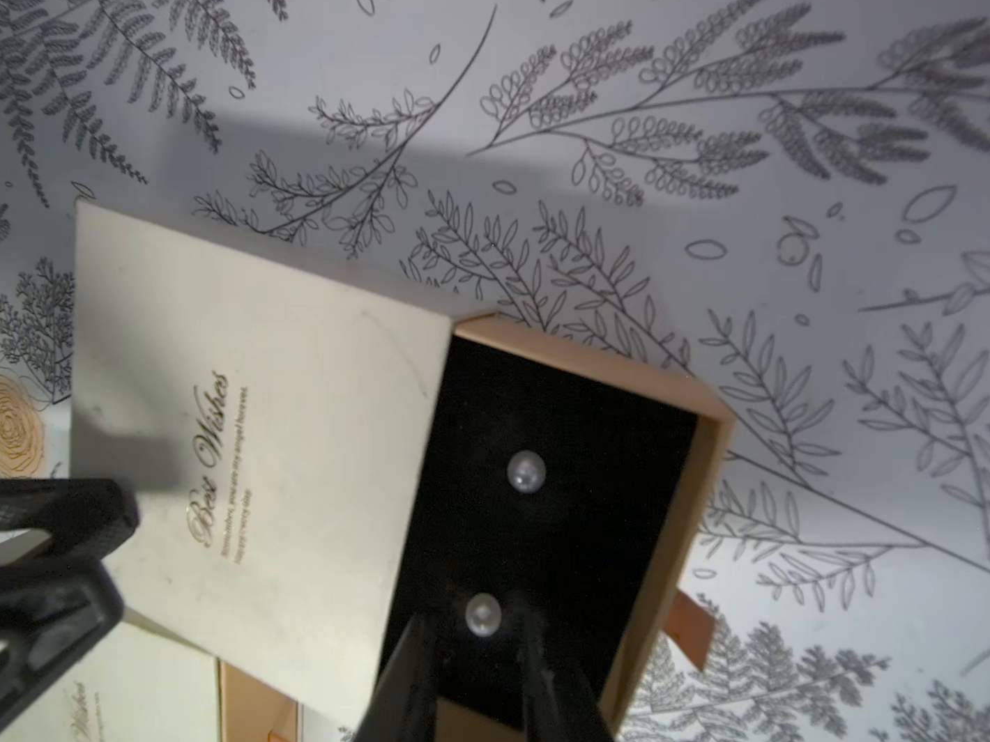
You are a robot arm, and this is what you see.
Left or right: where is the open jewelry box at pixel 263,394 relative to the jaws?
Left.

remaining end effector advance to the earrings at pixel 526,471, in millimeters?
11 mm.

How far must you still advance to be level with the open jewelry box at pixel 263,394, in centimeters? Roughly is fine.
2 cm.

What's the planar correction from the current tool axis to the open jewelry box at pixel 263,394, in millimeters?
Left 45 mm; up 39 mm.

